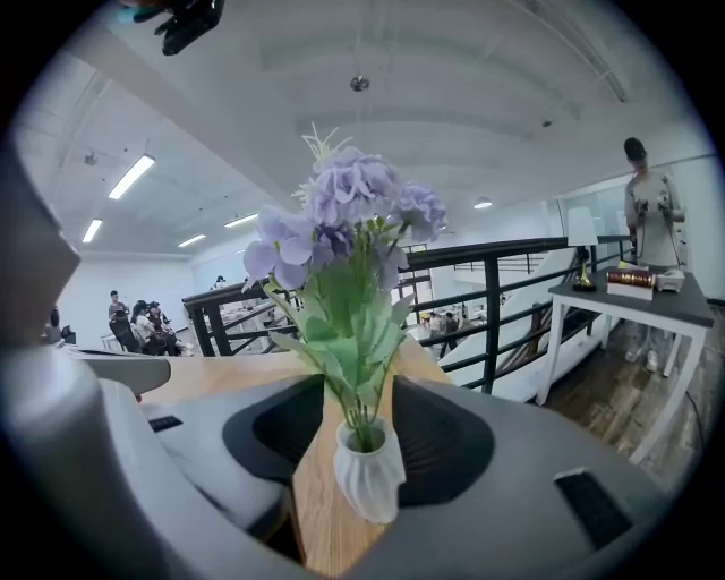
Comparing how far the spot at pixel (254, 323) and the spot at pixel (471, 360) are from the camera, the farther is the spot at pixel (254, 323).
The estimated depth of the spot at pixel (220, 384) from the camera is 35 centimeters.
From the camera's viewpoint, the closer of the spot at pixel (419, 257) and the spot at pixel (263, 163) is the spot at pixel (419, 257).
